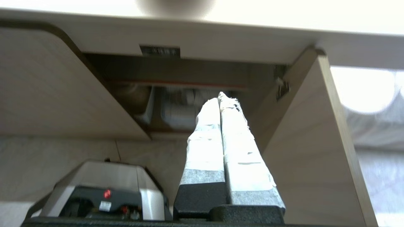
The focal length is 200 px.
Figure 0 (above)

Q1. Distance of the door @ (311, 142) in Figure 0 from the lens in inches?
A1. Approximately 13.4 in.

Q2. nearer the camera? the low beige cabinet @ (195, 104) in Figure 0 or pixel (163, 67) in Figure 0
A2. The nearer one is pixel (163, 67) in Figure 0.

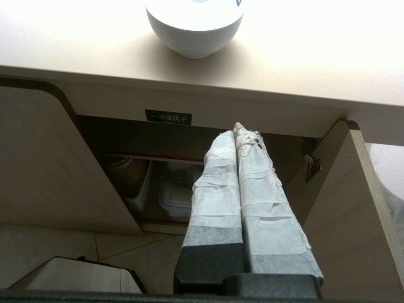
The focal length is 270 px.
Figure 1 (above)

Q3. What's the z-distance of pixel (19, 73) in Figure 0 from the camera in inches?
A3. 16.7 in or so.

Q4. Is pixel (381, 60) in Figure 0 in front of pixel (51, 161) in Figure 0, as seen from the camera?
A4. yep

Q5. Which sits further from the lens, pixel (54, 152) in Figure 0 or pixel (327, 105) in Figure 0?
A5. The more distant is pixel (54, 152) in Figure 0.

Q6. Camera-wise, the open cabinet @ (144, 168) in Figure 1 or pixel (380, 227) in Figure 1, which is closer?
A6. Pixel (380, 227) in Figure 1 is closest.

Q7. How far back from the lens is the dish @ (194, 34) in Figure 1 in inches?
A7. The depth is 11.2 in.

